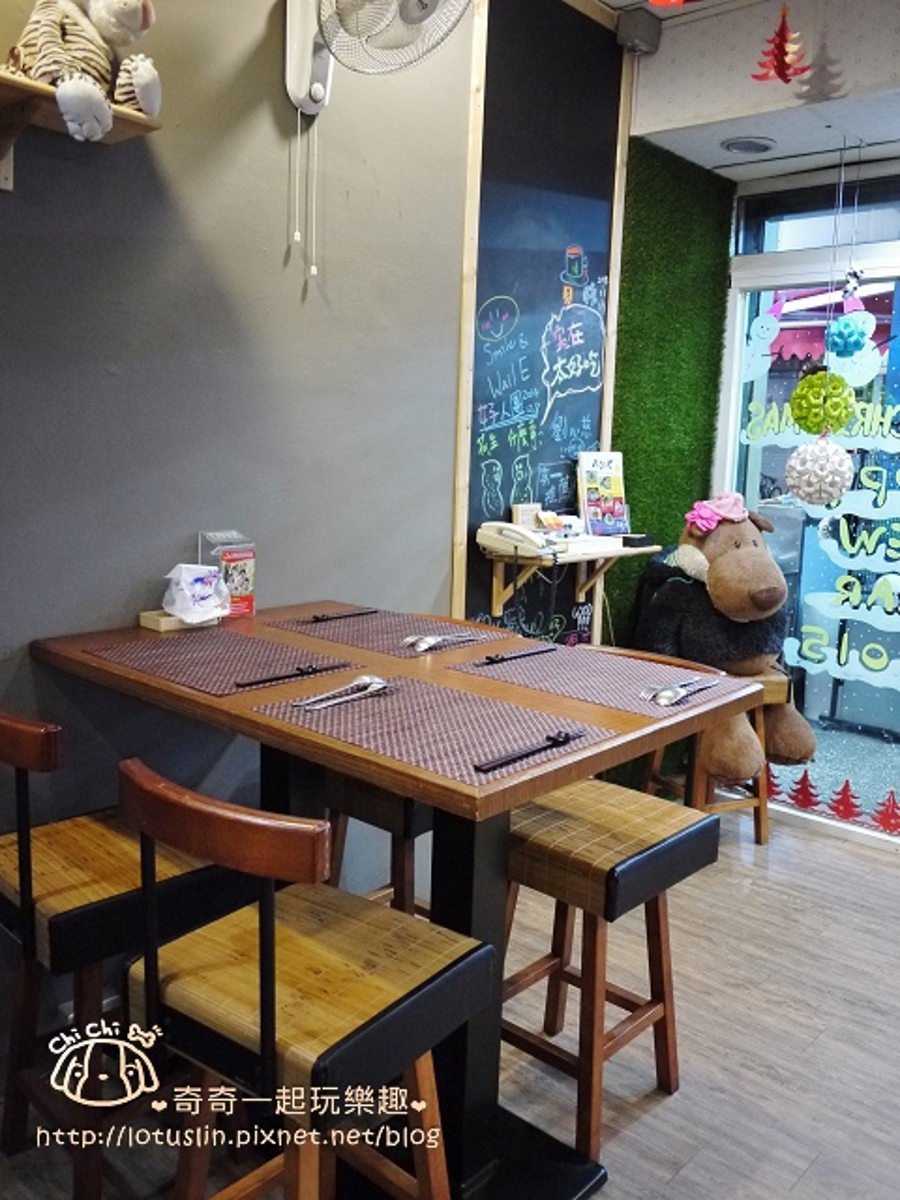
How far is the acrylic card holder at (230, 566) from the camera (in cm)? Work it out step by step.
Endpoints: (231, 529), (231, 616)
Real size ~ 19.3 cm
Size in pixels = 616 - 529 = 87 px
Focal length ~ 970 px
Depth = focal length * real size / size in pixels = 970 * 19.3 / 87 = 215.2 cm
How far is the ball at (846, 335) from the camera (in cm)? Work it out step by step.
Endpoints: (826, 332), (873, 332)
Real size ~ 15.8 cm
Size in pixels = 873 - 826 = 47 px
Depth = focal length * real size / size in pixels = 970 * 15.8 / 47 = 326.1 cm
